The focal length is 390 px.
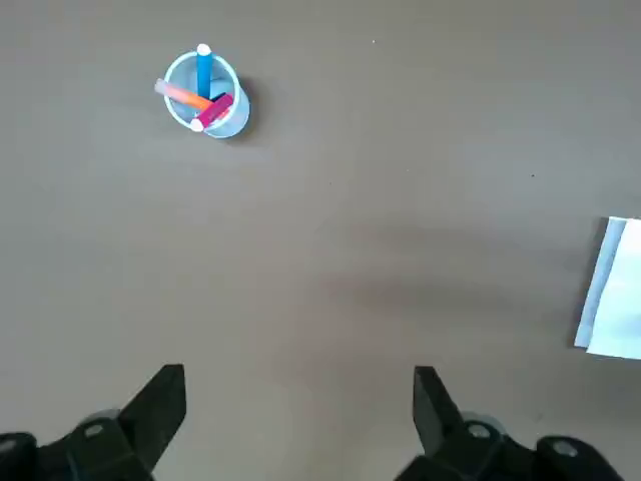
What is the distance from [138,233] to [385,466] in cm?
55.5

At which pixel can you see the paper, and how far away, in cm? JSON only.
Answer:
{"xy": [613, 292], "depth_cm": 60.3}

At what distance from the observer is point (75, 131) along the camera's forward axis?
22.12 inches

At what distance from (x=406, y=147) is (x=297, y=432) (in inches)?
19.23

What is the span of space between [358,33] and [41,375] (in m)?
0.722

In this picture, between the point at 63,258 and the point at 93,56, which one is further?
the point at 63,258

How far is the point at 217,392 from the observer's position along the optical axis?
632mm

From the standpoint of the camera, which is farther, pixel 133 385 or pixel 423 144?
pixel 133 385

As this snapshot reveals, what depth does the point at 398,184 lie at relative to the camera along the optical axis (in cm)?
57.7

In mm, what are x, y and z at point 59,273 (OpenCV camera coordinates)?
(-407, 42, 597)

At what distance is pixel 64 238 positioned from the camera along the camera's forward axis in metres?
0.588

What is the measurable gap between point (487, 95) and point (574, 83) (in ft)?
0.413

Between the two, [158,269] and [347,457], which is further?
[347,457]

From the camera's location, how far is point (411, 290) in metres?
0.604

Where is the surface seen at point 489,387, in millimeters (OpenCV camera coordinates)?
(273, 231, 631)

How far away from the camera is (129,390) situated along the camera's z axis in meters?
0.631

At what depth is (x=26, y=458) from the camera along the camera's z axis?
9.2cm

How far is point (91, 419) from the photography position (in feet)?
0.330
